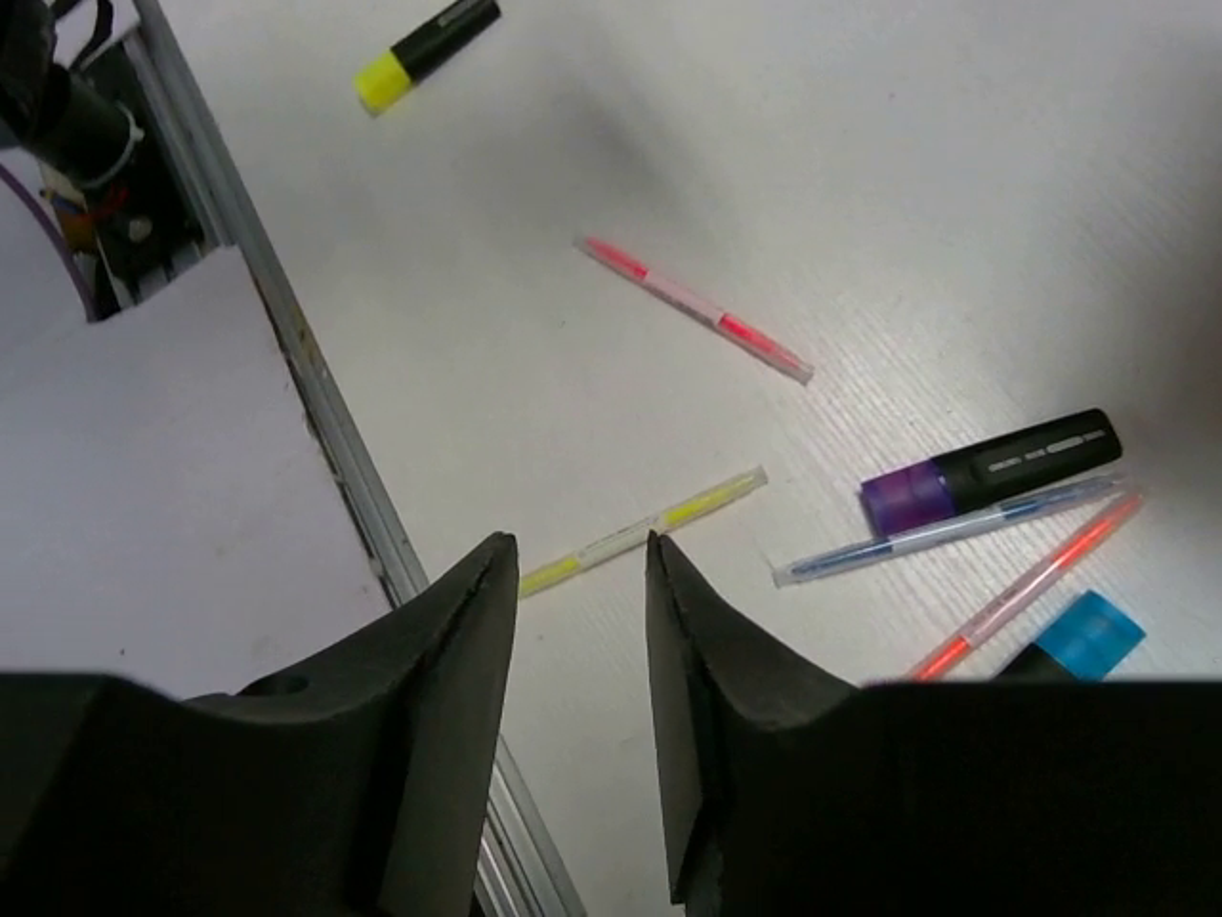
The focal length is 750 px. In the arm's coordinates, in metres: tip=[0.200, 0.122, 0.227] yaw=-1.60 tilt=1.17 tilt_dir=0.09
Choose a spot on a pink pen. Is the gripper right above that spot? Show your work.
Pink pen: at (604, 253)
Where the gripper would land: (721, 622)
Offset right in the image ≈ -0.057 m
Offset up in the image ≈ 0.199 m
Image right, in the arm's axes = (cos(yaw), sin(yaw)) = (cos(-1.60), sin(-1.60)) = (-0.029, -1.000)
Image up, in the arm's axes = (-sin(yaw), cos(yaw)) = (1.000, -0.029)
Move = offset right · image right + offset up · image up = -0.057 · (-0.029, -1.000) + 0.199 · (1.000, -0.029) = (0.201, 0.051) m
Target = tip + move = (0.200, 0.122) + (0.201, 0.051) = (0.401, 0.173) m
Length of the move = √(0.201² + 0.051²) = 0.207 m
Lined up (within 0.02 m)? 0.207 ≥ 0.02, so no
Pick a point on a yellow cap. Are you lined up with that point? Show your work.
Yellow cap: at (384, 81)
Where the gripper would land: (721, 622)
Offset right in the image ≈ -0.201 m
Offset up in the image ≈ 0.339 m
Image right, in the arm's axes = (cos(yaw), sin(yaw)) = (cos(-1.60), sin(-1.60)) = (-0.029, -1.000)
Image up, in the arm's axes = (-sin(yaw), cos(yaw)) = (1.000, -0.029)
Move = offset right · image right + offset up · image up = -0.201 · (-0.029, -1.000) + 0.339 · (1.000, -0.029) = (0.345, 0.191) m
Target = tip + move = (0.200, 0.122) + (0.345, 0.191) = (0.545, 0.313) m
Length of the move = √(0.345² + 0.191²) = 0.394 m
Lined up (within 0.02 m)? 0.394 ≥ 0.02, so no
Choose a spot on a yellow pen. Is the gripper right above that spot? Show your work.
Yellow pen: at (739, 486)
Where the gripper would land: (721, 622)
Offset right in the image ≈ 0.011 m
Offset up in the image ≈ 0.064 m
Image right, in the arm's axes = (cos(yaw), sin(yaw)) = (cos(-1.60), sin(-1.60)) = (-0.029, -1.000)
Image up, in the arm's axes = (-sin(yaw), cos(yaw)) = (1.000, -0.029)
Move = offset right · image right + offset up · image up = 0.011 · (-0.029, -1.000) + 0.064 · (1.000, -0.029) = (0.064, -0.013) m
Target = tip + move = (0.200, 0.122) + (0.064, -0.013) = (0.264, 0.109) m
Length of the move = √(0.064² + (-0.013)²) = 0.065 m
Lined up (within 0.02 m)? 0.065 ≥ 0.02, so no
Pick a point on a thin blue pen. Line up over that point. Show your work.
Thin blue pen: at (1062, 497)
Where the gripper would land: (721, 622)
Offset right in the image ≈ 0.149 m
Offset up in the image ≈ 0.049 m
Image right, in the arm's axes = (cos(yaw), sin(yaw)) = (cos(-1.60), sin(-1.60)) = (-0.029, -1.000)
Image up, in the arm's axes = (-sin(yaw), cos(yaw)) = (1.000, -0.029)
Move = offset right · image right + offset up · image up = 0.149 · (-0.029, -1.000) + 0.049 · (1.000, -0.029) = (0.045, -0.150) m
Target = tip + move = (0.200, 0.122) + (0.045, -0.150) = (0.245, -0.028) m
Length of the move = √(0.045² + (-0.150)²) = 0.157 m
Lined up before the move (within 0.02 m)? 0.157 ≥ 0.02, so no
